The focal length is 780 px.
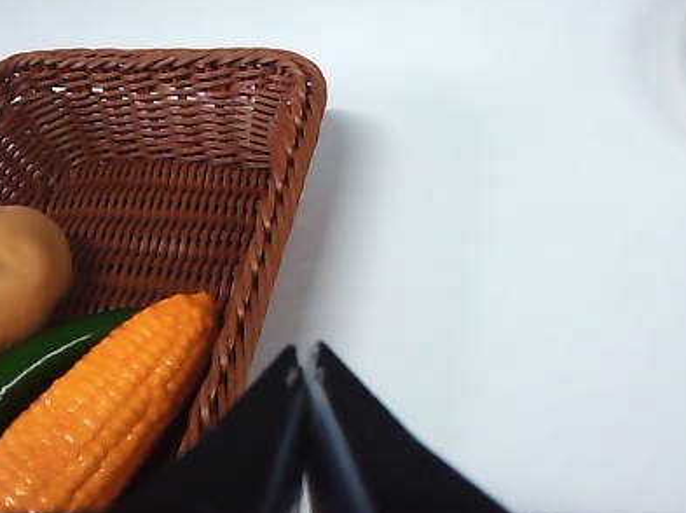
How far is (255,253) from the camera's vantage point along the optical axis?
1.012 ft

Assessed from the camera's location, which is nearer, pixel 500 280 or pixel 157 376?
pixel 157 376

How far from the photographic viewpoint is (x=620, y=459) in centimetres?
30.8

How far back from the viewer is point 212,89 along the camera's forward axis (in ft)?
1.296

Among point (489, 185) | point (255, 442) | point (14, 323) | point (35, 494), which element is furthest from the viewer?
point (489, 185)

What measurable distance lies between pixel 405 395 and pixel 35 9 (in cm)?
42.1

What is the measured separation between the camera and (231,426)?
0.099m

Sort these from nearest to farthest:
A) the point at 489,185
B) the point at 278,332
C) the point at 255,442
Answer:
the point at 255,442, the point at 278,332, the point at 489,185

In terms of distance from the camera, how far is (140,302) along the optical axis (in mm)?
372

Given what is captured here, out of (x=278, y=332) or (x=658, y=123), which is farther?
(x=658, y=123)

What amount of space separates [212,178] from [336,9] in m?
0.167

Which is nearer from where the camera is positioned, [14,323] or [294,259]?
[14,323]

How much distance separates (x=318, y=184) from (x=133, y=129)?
105 millimetres

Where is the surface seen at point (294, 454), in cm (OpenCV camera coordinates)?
(-0.7, 2.7, 10.7)

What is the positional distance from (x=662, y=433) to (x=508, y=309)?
78mm

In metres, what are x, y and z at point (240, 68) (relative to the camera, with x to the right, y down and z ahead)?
(-0.051, -0.093, 0.384)

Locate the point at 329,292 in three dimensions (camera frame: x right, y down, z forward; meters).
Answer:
(-0.007, 0.017, 0.375)

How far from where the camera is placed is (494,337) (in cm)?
34.8

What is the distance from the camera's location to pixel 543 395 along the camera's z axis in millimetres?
329

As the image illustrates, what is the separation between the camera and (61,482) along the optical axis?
264mm

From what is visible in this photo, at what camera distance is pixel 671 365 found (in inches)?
12.90

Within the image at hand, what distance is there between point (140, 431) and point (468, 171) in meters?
0.213

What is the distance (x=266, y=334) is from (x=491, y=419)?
0.107 metres
